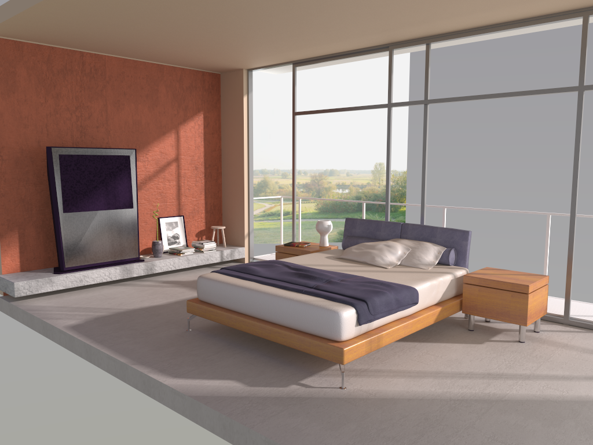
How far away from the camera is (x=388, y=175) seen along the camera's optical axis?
6.64m

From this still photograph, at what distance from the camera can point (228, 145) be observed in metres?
8.61

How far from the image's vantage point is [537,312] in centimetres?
489

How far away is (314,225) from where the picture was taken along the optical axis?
2594 cm

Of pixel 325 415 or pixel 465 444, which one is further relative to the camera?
pixel 325 415

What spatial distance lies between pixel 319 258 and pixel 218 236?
10.3 ft

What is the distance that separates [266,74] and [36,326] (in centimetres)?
2096

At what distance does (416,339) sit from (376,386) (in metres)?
1.18

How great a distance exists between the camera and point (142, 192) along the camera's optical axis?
7719 mm

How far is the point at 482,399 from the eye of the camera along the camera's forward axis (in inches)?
143

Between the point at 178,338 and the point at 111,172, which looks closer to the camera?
the point at 178,338

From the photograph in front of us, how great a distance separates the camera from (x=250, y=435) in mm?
3226

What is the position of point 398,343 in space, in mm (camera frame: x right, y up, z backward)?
(944, -1121, -4768)

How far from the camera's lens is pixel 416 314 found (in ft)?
15.2

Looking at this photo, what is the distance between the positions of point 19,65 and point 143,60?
5.75 feet

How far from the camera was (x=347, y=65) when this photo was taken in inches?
994

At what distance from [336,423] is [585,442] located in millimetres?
1488

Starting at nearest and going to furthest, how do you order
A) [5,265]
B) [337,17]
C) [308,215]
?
[337,17]
[5,265]
[308,215]

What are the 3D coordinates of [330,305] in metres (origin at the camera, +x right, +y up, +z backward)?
(0.26, -0.64, -3.99)

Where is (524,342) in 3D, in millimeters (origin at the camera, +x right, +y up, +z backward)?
(2127, -1122, -4794)

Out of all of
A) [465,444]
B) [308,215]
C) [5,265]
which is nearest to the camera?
[465,444]

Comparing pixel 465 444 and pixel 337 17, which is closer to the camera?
pixel 465 444

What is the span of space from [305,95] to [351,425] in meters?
23.1
